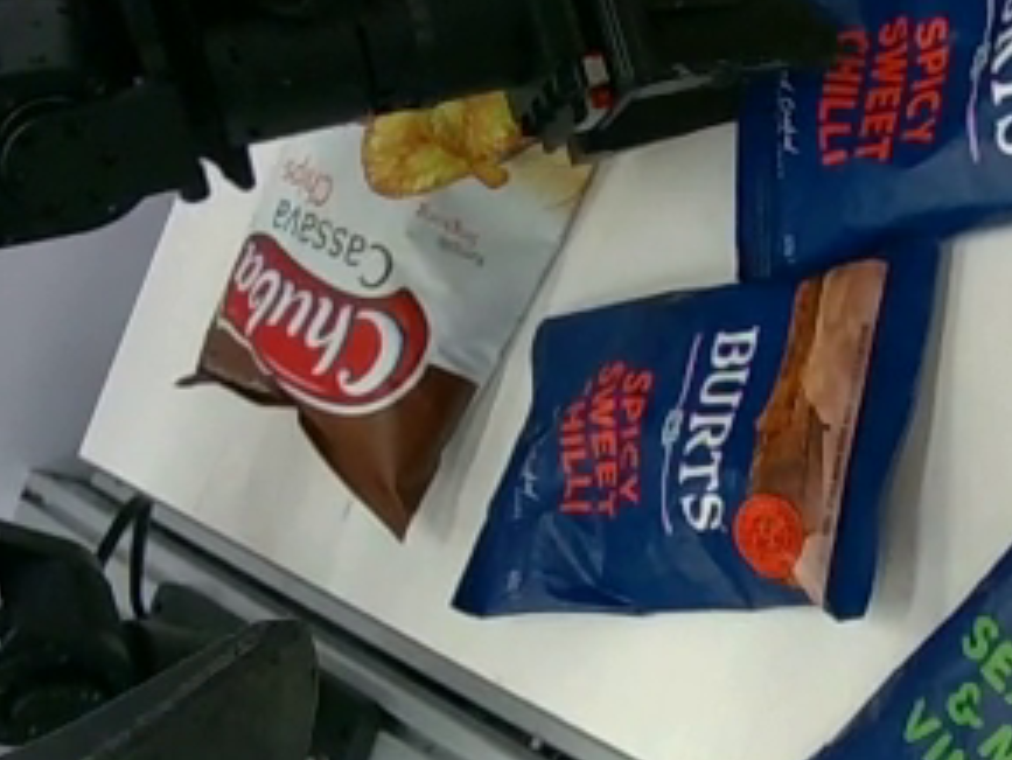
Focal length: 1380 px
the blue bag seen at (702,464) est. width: 12.0 cm
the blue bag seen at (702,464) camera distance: 47.7 cm
